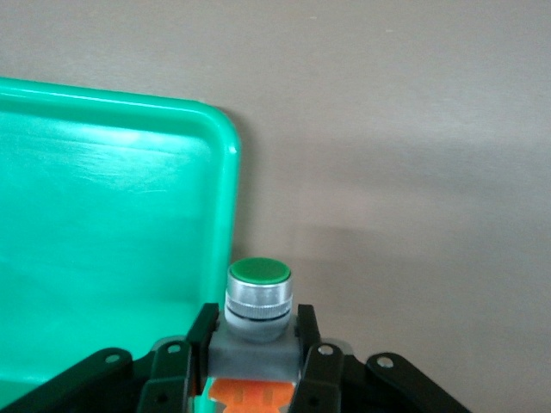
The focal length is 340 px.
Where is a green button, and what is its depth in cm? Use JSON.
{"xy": [263, 271], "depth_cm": 13.8}
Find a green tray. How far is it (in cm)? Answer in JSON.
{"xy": [119, 181], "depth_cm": 23.0}
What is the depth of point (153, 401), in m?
0.085
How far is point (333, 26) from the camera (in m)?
0.210
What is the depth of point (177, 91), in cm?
21.9
